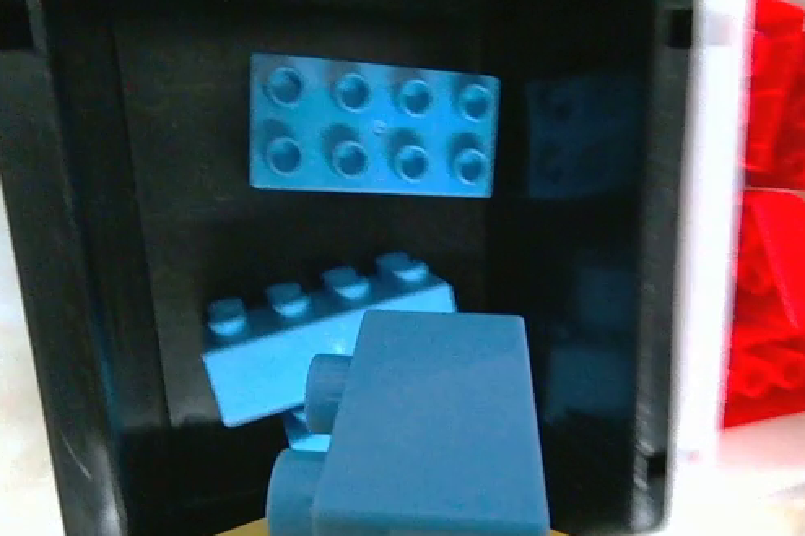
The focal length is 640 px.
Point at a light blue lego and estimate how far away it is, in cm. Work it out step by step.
Pixel: (335, 125)
Endpoints: (251, 121), (494, 131)
Apparent span = √((494 − 251)² + (131 − 121)²) = 243 px
Physical span ≈ 6.2 cm
Depth = focal length × physical span ÷ apparent span = 640 × 6.2 ÷ 243 = 16.3 cm
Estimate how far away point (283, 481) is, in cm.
6.5
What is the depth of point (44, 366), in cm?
10.0
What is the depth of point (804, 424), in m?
0.217
